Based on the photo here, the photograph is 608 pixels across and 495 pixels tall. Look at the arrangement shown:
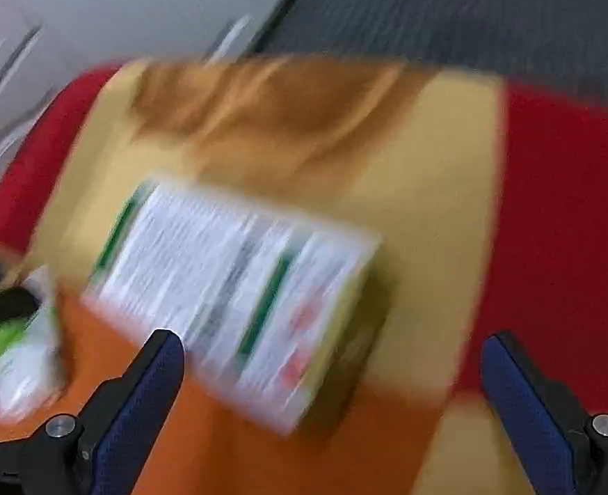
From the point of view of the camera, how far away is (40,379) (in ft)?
0.556

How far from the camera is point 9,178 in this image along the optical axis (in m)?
0.293

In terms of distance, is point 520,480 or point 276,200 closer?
point 520,480

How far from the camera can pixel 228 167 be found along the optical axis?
182 mm

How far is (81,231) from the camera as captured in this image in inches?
8.39

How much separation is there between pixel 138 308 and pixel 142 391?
0.168 ft

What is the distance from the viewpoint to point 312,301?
4.35 inches

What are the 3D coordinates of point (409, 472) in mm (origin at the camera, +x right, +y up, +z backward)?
(29, -65, -109)

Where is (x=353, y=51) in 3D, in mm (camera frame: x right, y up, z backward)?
(110, 452, -914)

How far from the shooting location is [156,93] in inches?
9.16

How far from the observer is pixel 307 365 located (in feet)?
0.344

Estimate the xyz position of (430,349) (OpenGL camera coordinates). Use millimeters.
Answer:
(37, -30, -121)

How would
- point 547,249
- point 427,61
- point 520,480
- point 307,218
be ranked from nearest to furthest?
point 520,480 → point 547,249 → point 307,218 → point 427,61

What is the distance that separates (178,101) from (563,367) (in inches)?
8.52

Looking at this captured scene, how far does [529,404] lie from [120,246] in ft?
0.456

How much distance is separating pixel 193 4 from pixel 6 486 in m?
0.945

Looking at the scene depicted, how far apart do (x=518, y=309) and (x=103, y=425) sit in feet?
0.366

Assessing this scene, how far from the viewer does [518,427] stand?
0.083m

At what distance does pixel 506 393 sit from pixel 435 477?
3.5 cm

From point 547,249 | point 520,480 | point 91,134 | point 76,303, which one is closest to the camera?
point 520,480

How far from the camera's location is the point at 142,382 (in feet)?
0.297

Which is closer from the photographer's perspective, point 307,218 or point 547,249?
point 547,249

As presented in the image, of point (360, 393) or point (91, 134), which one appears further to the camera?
point (91, 134)
